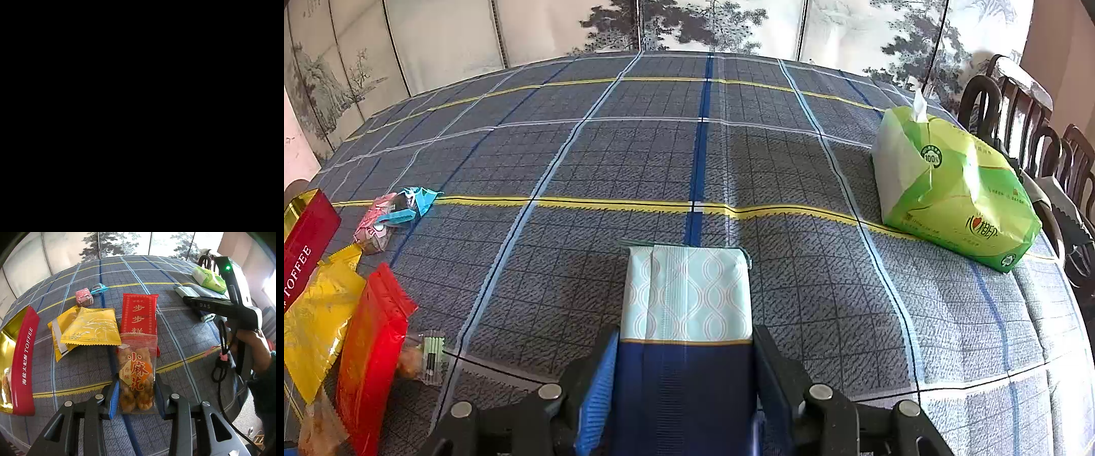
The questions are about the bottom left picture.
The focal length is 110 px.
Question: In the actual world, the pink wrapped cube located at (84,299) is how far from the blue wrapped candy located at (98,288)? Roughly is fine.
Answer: around 4 centimetres

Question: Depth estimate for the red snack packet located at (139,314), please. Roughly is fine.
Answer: around 15 centimetres

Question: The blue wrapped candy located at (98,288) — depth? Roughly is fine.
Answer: around 19 centimetres

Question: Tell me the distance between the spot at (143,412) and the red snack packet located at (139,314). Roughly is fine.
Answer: around 13 centimetres

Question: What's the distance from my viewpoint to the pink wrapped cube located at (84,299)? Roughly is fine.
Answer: around 17 centimetres

